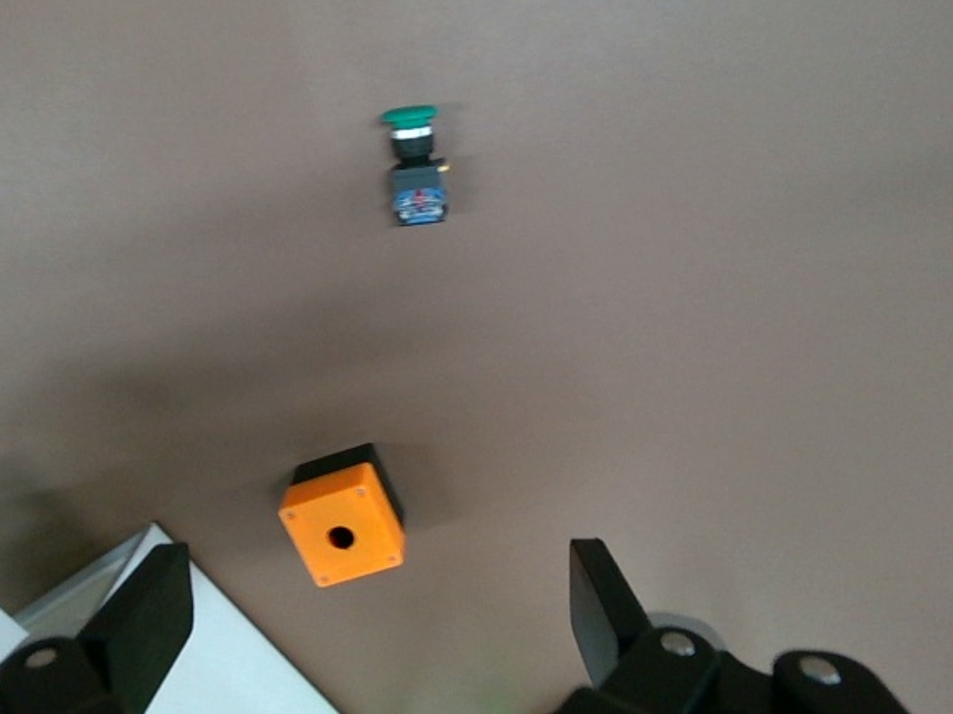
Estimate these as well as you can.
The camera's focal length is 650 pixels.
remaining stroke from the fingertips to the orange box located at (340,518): 31.3 centimetres.
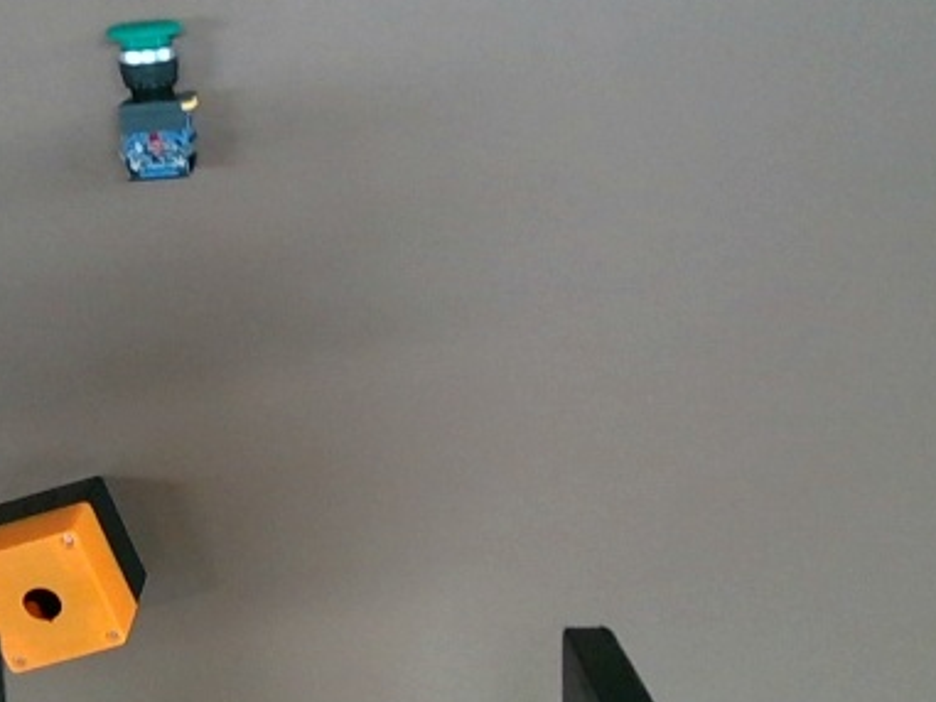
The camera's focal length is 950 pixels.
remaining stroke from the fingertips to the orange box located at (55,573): 34.7 centimetres.
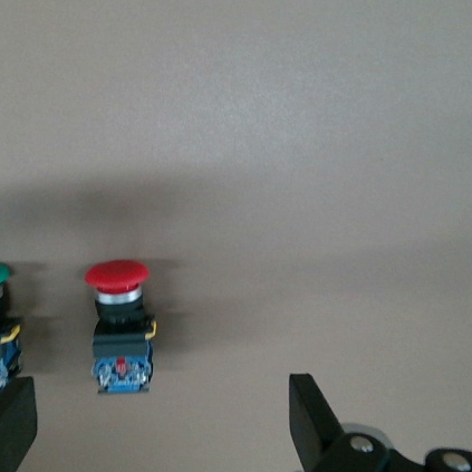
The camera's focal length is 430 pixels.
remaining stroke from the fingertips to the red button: 9.8 centimetres.
